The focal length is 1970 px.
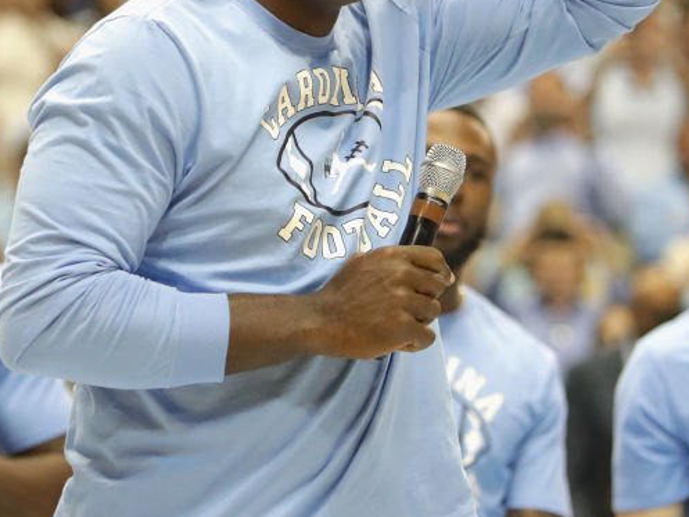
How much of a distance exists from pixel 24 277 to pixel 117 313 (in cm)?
14

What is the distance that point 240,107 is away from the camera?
9.12ft

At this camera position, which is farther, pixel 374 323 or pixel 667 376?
pixel 667 376

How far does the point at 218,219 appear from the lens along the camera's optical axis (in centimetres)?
277

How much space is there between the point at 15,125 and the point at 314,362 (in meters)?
7.47

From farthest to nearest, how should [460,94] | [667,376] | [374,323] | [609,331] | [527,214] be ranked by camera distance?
[527,214], [609,331], [667,376], [460,94], [374,323]

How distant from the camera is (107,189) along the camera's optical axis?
2.65m

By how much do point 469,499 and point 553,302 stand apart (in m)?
5.41

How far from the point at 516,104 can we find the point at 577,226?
5.60 ft

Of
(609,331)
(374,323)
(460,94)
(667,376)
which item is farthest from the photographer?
(609,331)

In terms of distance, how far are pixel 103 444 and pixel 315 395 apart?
31cm

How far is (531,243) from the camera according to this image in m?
8.59

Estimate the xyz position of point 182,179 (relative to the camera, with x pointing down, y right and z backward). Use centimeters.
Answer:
(-11, -23, -277)

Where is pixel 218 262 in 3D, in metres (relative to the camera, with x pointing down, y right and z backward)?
(0.01, -0.18, -2.79)

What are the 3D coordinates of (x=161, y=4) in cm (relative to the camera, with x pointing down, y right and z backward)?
(-37, -26, -283)

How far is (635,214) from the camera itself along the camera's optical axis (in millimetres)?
9871

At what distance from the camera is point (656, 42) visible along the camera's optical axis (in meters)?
10.3

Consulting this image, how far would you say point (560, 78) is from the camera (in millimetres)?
10271

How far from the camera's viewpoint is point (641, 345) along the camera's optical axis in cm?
466

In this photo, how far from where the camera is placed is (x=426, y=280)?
2648mm

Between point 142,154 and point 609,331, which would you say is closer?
point 142,154

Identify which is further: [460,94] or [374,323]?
[460,94]

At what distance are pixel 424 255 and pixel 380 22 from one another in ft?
1.85
